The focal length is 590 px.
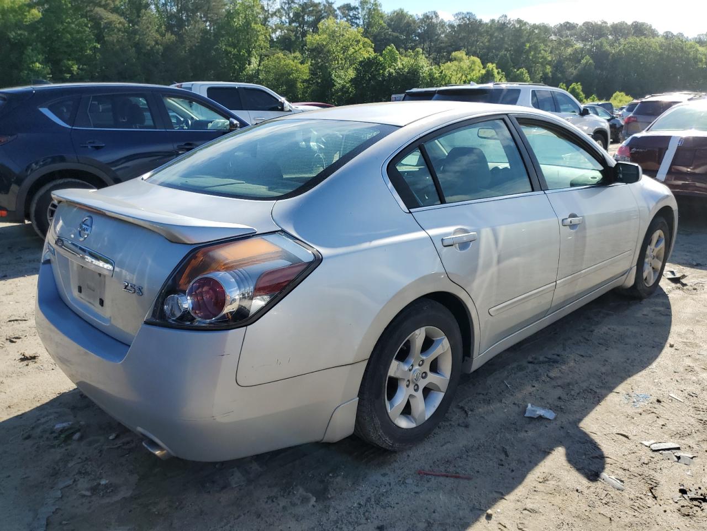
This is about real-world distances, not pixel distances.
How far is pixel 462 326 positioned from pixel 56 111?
5224 mm

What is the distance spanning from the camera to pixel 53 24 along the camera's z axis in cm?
4962

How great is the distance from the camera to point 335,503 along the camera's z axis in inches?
94.8

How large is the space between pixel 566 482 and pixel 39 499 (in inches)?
87.8

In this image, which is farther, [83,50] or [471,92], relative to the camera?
[83,50]

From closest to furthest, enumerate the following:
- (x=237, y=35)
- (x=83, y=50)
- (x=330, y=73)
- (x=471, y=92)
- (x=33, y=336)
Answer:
(x=33, y=336), (x=471, y=92), (x=330, y=73), (x=83, y=50), (x=237, y=35)

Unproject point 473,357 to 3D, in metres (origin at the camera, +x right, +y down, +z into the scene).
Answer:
(0.61, 0.46, 2.98)

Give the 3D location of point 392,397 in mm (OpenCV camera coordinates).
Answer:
(175, 587, 2602)

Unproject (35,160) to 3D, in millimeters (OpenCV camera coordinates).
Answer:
(-3207, -1060, 5902)

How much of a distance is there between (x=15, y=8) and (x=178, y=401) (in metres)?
57.6

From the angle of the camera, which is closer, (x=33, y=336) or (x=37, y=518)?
(x=37, y=518)

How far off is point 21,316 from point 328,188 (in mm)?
3161

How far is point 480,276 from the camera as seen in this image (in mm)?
2811

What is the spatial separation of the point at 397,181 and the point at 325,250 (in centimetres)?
62

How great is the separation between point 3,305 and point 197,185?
2827 millimetres

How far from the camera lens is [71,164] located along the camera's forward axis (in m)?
6.11

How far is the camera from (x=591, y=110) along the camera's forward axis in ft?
50.6

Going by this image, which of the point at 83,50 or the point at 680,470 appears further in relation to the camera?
the point at 83,50

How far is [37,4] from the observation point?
51000 millimetres

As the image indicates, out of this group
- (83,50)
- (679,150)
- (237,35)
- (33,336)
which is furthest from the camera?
(237,35)

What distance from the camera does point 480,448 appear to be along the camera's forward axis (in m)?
2.79

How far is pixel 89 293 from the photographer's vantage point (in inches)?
96.2

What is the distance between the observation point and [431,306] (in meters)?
2.61
